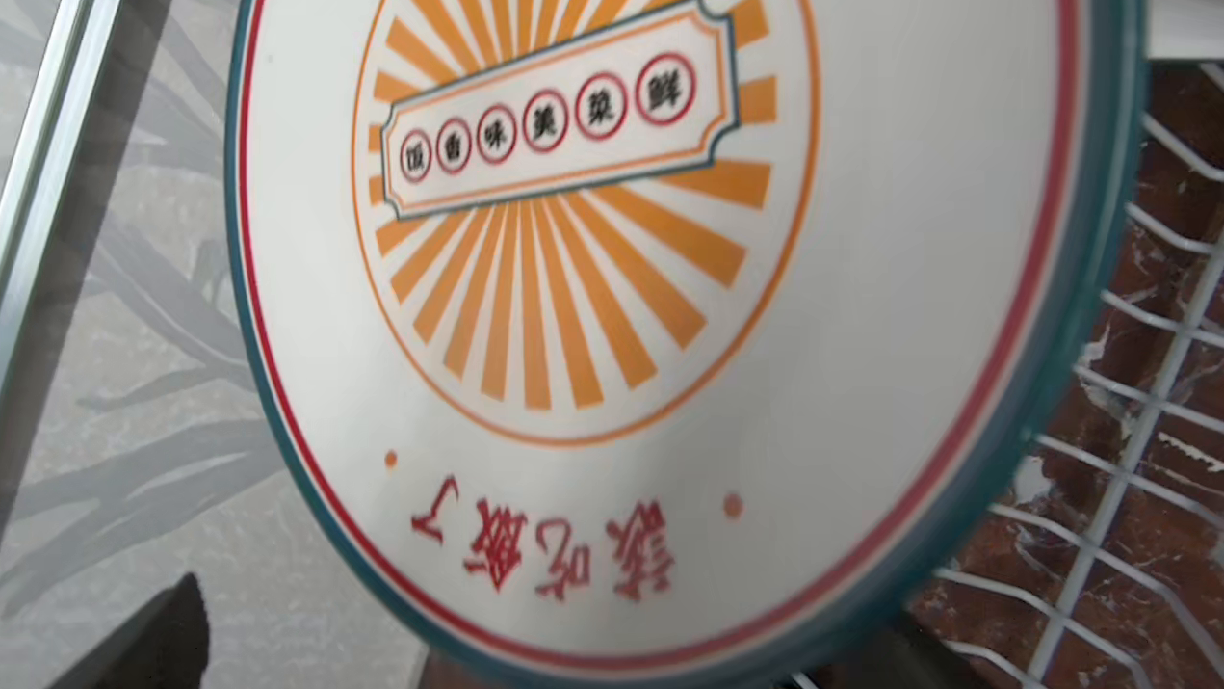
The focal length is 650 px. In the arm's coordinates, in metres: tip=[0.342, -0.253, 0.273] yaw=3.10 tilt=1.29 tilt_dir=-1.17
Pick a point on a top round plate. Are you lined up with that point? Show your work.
Top round plate: pixel (680, 148)
Going straight down, the gripper lands at: (648, 638)
Error right in the picture ≈ 0.032 m
Error up in the picture ≈ 0.070 m
Picture right, in the arm's axes = (cos(yaw), sin(yaw)) = (cos(3.10), sin(3.10)) = (-0.999, 0.042)
Picture up, in the arm's axes = (-sin(yaw), cos(yaw)) = (-0.042, -0.999)
Move = error right × picture right + error up × picture up = 0.032 × (-0.999, 0.042) + 0.070 × (-0.042, -0.999) = (-0.035, -0.069) m
Goal = tip + move = (0.342, -0.253) + (-0.035, -0.069) = (0.307, -0.322) m
Distance to move = √((-0.035)² + (-0.069)²) = 0.077 m
Lined up (within 0.02 m)? 0.077 ≥ 0.02, so no
